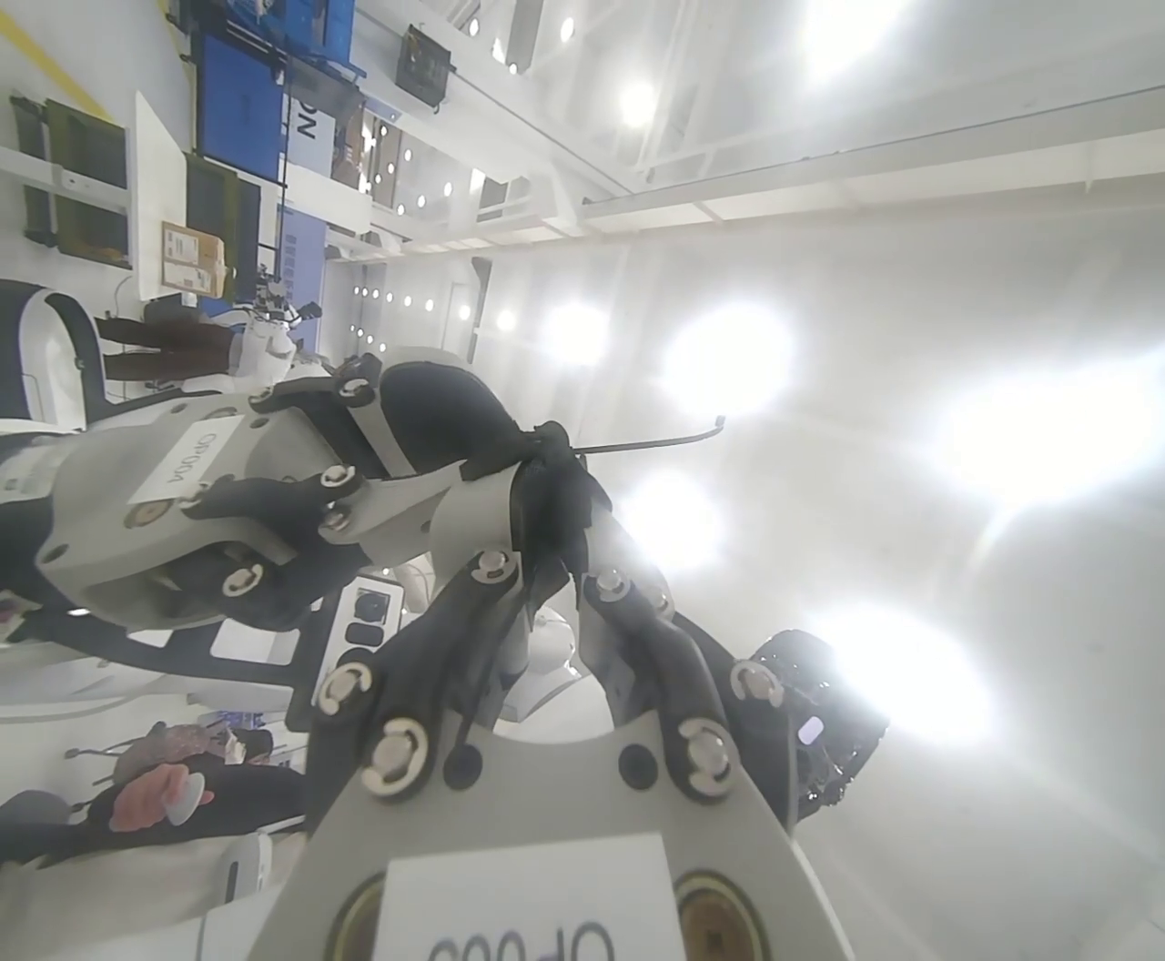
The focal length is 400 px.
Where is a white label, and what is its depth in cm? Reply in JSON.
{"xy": [601, 899], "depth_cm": 5.2}
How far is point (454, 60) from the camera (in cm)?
266.1
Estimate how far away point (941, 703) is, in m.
1.588
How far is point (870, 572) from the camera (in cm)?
195.2
